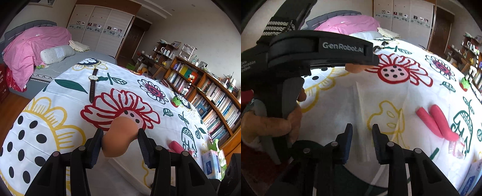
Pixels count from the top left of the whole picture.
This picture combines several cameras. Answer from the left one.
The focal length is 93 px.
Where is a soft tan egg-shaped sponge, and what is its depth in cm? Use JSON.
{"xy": [119, 135], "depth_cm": 10.1}
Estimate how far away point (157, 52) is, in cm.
203.1
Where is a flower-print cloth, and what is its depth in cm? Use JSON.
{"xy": [60, 96], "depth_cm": 17.8}
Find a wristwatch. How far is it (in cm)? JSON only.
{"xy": [93, 85], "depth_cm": 22.5}
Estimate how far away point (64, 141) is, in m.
0.120
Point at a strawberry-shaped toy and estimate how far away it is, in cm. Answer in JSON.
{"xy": [176, 101], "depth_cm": 35.1}
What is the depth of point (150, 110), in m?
0.263
